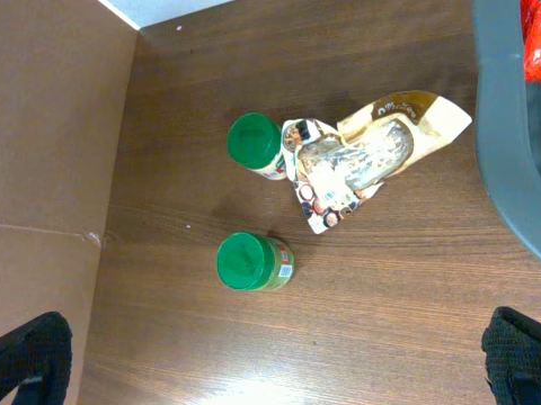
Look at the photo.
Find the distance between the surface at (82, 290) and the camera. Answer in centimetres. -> Looks like 63.5 cm.
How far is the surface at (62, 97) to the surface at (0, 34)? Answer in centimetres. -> Approximately 10.7 cm.
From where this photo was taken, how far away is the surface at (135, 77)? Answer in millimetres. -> The camera is 717 mm from the surface at (135, 77).
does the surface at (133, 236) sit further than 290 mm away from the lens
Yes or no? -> Yes
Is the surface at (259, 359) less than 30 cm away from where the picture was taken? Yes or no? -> No
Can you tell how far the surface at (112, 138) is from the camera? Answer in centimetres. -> Roughly 68.7 cm from the viewpoint.
